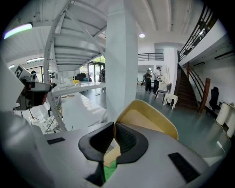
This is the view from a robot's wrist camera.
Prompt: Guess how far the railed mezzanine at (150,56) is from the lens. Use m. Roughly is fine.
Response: around 3.9 metres

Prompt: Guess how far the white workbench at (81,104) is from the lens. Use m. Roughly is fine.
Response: around 0.9 metres

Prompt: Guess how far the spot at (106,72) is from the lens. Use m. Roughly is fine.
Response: around 0.5 metres

